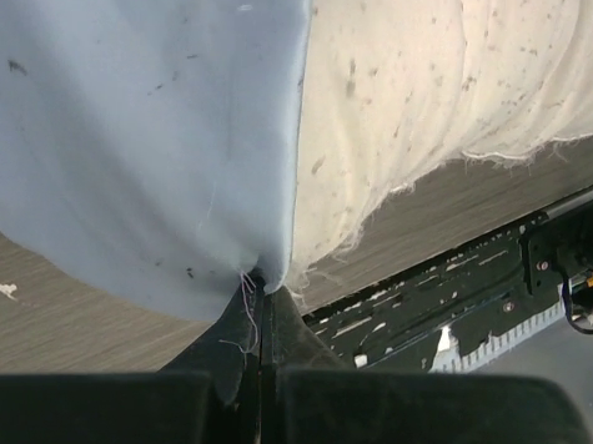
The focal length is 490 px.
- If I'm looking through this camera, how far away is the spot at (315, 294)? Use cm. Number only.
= 39.3
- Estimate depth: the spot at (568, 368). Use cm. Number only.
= 57.8
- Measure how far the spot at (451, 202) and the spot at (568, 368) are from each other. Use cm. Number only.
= 29.0
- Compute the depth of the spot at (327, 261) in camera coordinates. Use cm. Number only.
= 39.3
